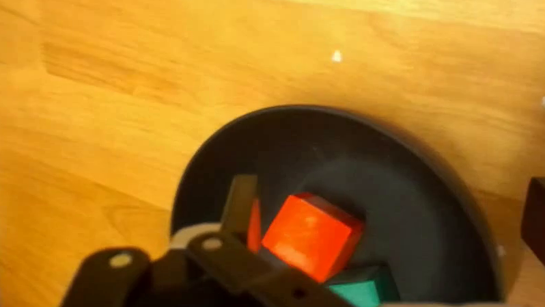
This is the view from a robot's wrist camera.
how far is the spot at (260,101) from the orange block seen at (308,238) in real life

approx 94 millimeters

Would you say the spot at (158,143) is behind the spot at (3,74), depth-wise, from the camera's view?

No.

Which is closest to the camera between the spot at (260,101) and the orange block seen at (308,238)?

Should be the orange block seen at (308,238).

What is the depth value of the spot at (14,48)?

It's roughly 450 millimeters from the lens.

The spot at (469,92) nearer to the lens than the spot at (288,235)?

Yes.

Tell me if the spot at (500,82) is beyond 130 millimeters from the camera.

Yes.

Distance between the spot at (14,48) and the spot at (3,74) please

35 millimeters or so.

